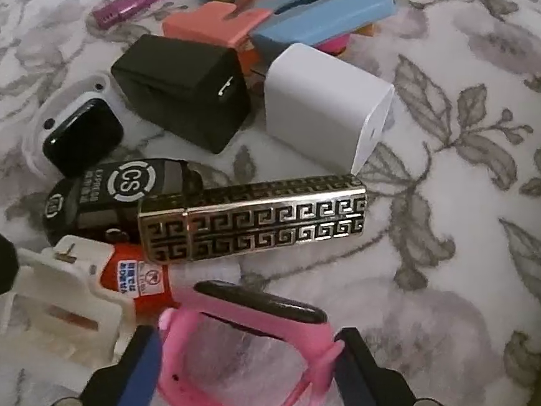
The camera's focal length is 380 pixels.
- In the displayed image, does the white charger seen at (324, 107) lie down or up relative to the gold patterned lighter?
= up
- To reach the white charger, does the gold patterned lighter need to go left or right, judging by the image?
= right
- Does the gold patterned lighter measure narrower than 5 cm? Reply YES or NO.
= YES
